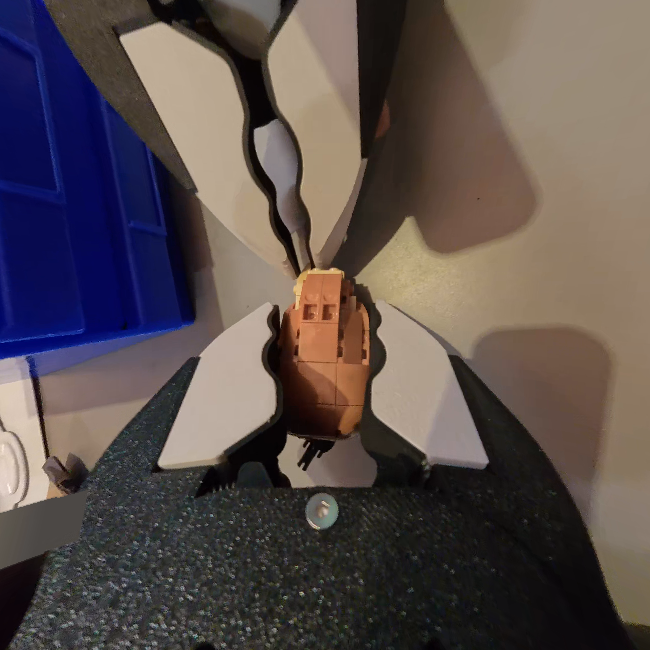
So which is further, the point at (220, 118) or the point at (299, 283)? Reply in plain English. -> The point at (299, 283) is the farther one.
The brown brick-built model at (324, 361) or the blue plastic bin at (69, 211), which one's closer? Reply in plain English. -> The brown brick-built model, I think.
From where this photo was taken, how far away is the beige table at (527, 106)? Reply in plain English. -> About 116 mm.
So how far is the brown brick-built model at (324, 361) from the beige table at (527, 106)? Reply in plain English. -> About 139 mm, straight-line.
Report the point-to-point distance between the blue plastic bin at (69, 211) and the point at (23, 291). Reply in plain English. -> Somewhere around 48 mm.
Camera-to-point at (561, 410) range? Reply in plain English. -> That's 115 mm.
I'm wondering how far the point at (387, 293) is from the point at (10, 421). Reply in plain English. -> 480 mm or so.
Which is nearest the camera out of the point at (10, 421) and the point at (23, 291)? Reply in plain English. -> The point at (23, 291) is closest.
